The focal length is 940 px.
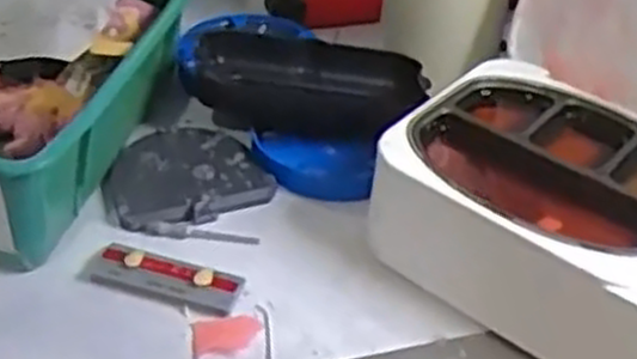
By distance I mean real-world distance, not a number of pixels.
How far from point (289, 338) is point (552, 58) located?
19.3cm

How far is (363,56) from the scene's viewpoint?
18.91 inches

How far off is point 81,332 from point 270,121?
161 mm

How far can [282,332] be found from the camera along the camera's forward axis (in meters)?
0.38

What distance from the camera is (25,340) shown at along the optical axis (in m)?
0.36

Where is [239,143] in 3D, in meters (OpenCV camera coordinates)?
(-0.038, -0.018, 0.456)

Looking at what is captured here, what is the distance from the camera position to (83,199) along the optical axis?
16.05 inches

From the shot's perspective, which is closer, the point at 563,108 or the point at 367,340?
the point at 367,340

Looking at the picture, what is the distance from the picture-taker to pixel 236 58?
47.5 centimetres

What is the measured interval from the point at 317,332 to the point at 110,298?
8.4 centimetres

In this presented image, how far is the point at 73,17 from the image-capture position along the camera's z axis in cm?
41.8

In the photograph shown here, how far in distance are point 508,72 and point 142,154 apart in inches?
6.86

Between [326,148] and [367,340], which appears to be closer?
[367,340]

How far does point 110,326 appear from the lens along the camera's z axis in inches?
14.46

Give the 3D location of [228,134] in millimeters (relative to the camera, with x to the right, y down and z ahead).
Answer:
(-44, -22, 465)

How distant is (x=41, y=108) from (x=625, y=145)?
260 mm

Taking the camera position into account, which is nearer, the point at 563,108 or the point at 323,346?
the point at 323,346

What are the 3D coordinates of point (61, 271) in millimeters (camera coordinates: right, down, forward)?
(-106, 38, 387)

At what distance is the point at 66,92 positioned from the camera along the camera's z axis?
433 millimetres

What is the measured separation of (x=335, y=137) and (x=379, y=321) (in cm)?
11.1

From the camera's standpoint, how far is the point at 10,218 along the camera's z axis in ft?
1.18
